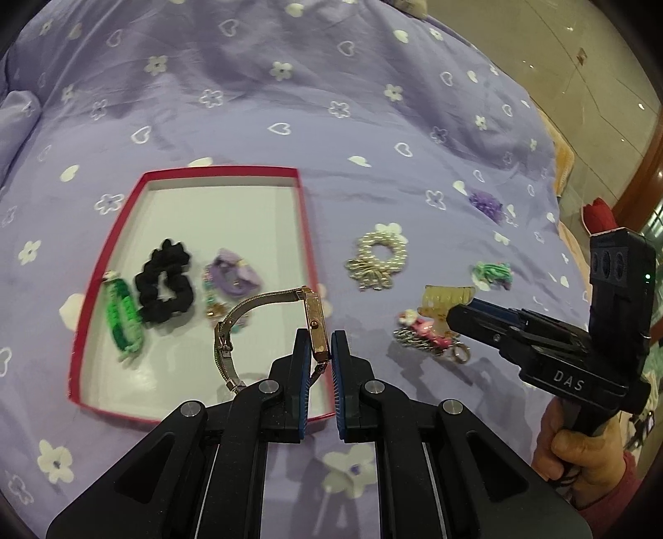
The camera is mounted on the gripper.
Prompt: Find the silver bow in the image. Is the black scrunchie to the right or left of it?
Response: left

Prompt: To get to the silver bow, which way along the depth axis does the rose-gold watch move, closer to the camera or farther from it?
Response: farther

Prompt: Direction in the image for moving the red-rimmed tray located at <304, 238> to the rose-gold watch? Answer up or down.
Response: down

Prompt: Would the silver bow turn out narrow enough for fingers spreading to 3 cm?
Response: no

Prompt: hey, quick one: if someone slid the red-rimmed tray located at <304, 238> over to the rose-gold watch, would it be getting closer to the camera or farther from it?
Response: closer

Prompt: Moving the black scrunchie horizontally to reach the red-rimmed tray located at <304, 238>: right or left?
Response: right

